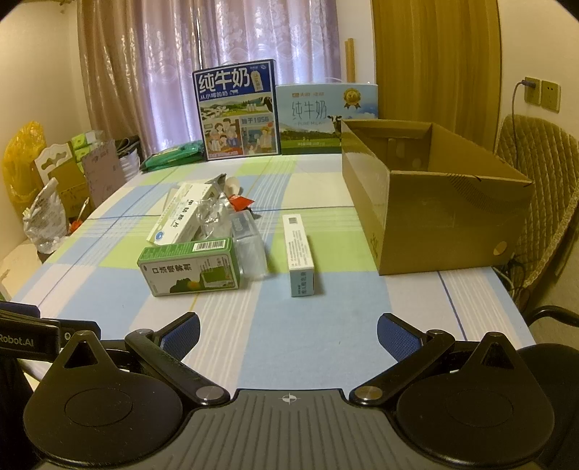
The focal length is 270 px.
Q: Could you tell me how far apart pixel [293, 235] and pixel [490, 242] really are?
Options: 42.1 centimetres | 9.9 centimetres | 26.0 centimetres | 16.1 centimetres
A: 26.0 centimetres
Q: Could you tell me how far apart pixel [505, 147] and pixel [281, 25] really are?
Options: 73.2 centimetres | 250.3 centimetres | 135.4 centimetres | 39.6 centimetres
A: 135.4 centimetres
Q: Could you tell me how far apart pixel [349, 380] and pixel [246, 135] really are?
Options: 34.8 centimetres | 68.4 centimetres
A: 68.4 centimetres
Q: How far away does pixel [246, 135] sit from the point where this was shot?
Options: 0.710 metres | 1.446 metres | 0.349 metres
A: 0.710 metres
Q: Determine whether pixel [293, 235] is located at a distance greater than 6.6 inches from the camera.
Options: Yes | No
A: Yes
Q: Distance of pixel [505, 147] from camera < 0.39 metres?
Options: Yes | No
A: No
